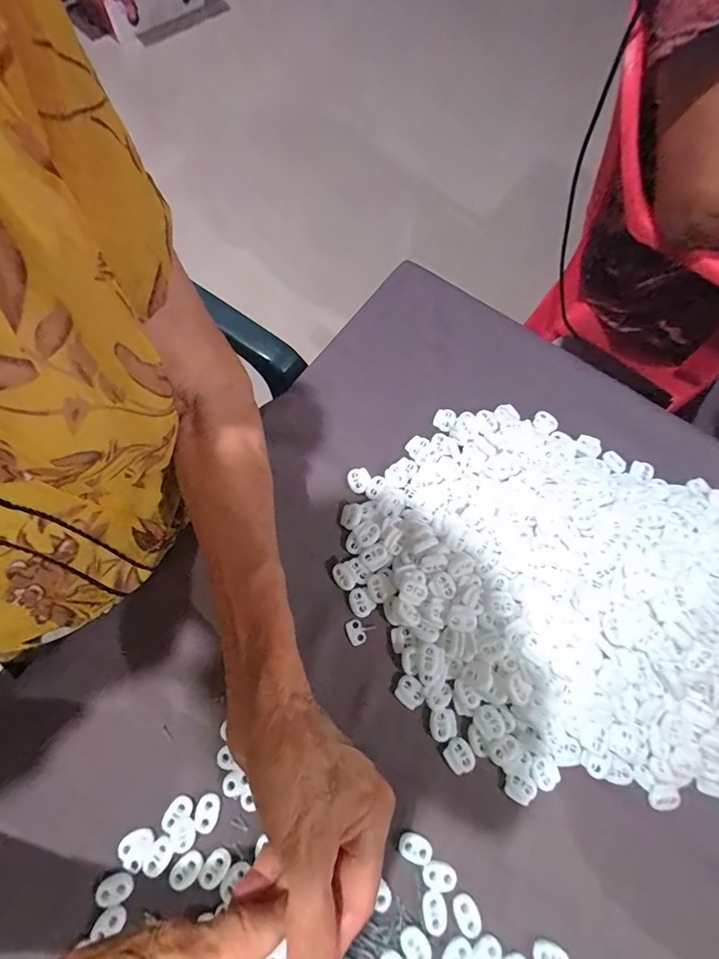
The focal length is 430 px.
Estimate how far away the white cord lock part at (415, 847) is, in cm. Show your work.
Edges: (414, 832), (414, 865)
Actual size ≈ 2.2 cm
Apparent size = 865 - 832 = 33 px
Distance = focal length * actual size / apparent size = 430 * 2.2 / 33 = 28.7 cm
